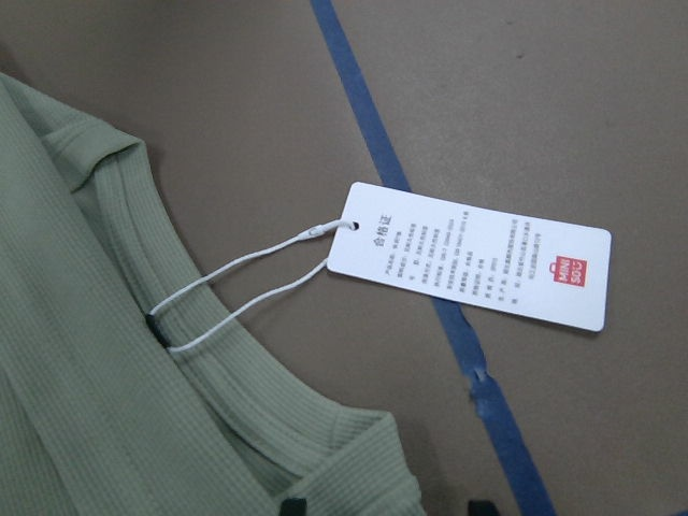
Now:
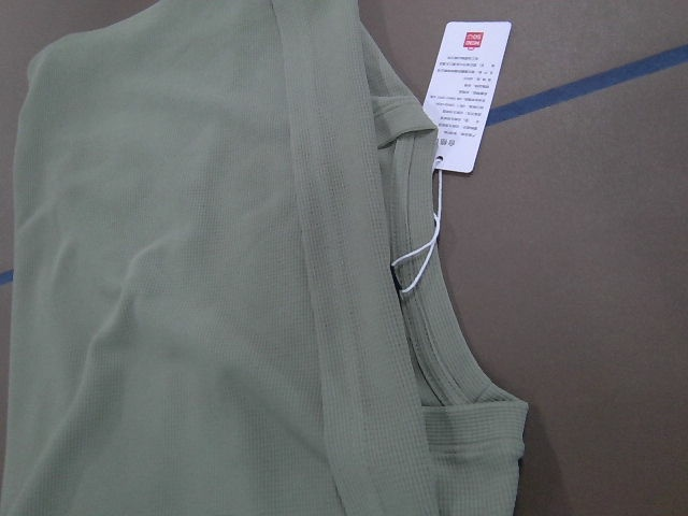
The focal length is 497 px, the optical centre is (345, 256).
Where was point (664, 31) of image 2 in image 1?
out of view
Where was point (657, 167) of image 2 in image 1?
out of view
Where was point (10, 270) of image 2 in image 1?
out of view
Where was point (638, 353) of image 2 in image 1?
out of view
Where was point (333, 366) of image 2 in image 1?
out of view
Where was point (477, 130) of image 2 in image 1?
out of view
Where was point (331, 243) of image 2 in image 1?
out of view
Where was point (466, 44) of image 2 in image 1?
out of view
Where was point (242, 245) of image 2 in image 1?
out of view
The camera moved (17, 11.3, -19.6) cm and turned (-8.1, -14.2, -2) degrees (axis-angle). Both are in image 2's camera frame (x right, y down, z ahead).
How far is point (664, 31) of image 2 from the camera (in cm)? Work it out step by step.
Same point in image 1: out of view, so can't triangulate
Estimated depth ≈ 26.5 cm
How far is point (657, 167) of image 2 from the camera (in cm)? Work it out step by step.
Same point in image 1: out of view, so can't triangulate
Estimated depth ≈ 24.8 cm
